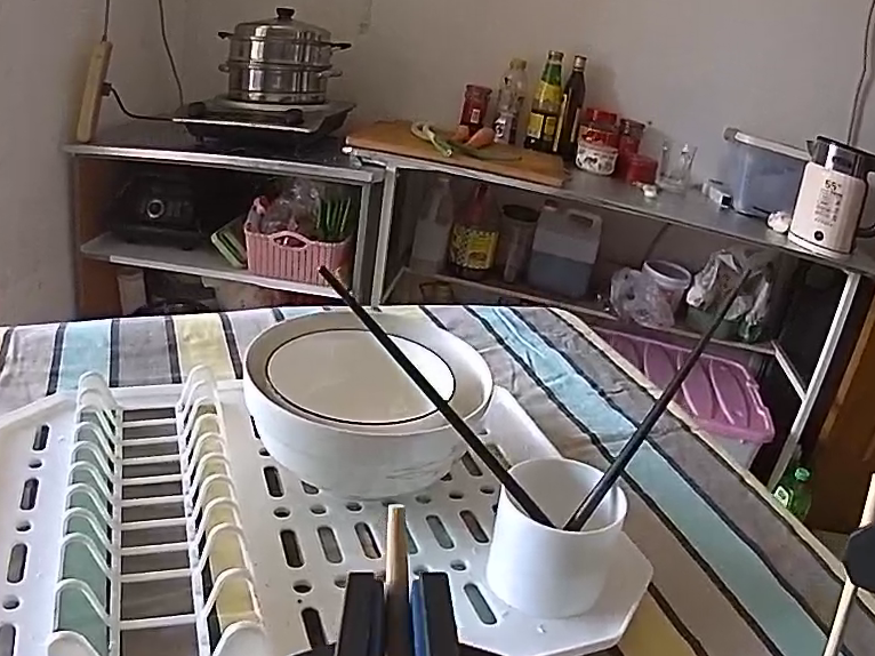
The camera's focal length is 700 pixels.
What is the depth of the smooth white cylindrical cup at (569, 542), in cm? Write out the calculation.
True size: about 6.4 cm
Opposite edges: (495, 524), (613, 553)
Size in pixels = sqrt((613 - 495)^2 + (553 - 524)^2) = 122 px
Distance = focal length * true size / size in pixels = 700 * 6.4 / 122 = 36.7 cm
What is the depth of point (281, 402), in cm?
39.9
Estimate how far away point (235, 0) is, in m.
1.610
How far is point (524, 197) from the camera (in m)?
1.693
